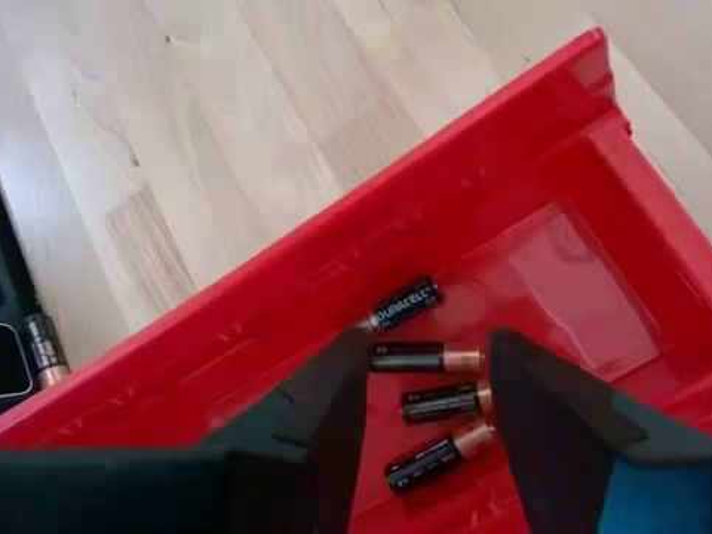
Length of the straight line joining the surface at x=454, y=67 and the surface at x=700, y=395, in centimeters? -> 17.6 centimeters
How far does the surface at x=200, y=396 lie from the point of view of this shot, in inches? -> 8.6 inches
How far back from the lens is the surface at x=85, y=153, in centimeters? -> 29.8 centimeters
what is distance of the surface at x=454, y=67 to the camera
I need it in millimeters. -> 234 millimeters
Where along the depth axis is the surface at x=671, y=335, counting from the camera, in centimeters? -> 18.2 centimeters
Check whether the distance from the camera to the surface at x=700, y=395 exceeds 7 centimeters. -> yep
